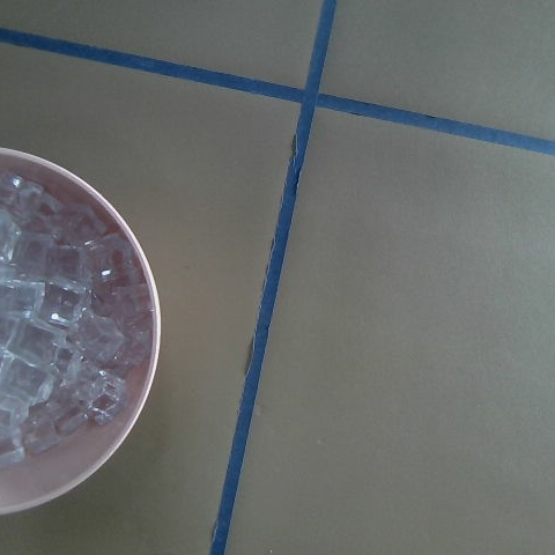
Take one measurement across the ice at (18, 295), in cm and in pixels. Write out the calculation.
Physical size ≈ 2.1 cm
Edges: (16, 315), (20, 280)
Size in pixels = √((20 - 16)² + (315 - 280)²) = 35 px
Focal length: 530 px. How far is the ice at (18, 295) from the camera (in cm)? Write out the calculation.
Depth = focal length × physical size / size in pixels = 530 × 2.1 / 35 = 31.8 cm
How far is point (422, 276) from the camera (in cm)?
39.3
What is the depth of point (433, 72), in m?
0.396
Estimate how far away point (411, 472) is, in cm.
39.2
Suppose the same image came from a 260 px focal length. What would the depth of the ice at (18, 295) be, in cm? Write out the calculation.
Depth = focal length × physical size / size in pixels = 260 × 2.1 / 35 = 15.6 cm
